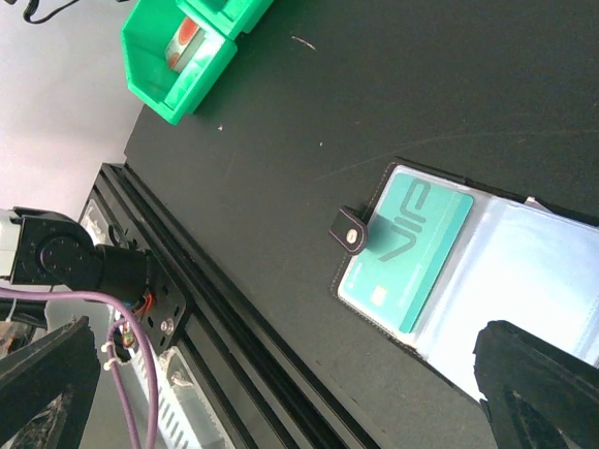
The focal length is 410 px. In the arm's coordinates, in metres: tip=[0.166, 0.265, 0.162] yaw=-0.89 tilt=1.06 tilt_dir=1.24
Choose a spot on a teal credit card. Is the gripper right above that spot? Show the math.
Teal credit card: pixel (415, 224)
Where the gripper would land: (505, 354)
Gap right in the picture ~ -0.033 m
Gap up in the picture ~ 0.073 m
Picture right, in the arm's axes = (cos(yaw), sin(yaw)) = (cos(-0.89), sin(-0.89)) = (0.629, -0.777)
Picture up, in the arm's axes = (-sin(yaw), cos(yaw)) = (0.777, 0.629)
Move = gap right * picture right + gap up * picture up = -0.033 * (0.629, -0.777) + 0.073 * (0.777, 0.629) = (0.036, 0.072) m
New position = tip + move = (0.166, 0.265) + (0.036, 0.072) = (0.202, 0.337) m
Length of the move = sqrt(0.036**2 + 0.072**2) = 0.080 m
Lined up (within 0.02 m)? 0.080 >= 0.02, so no
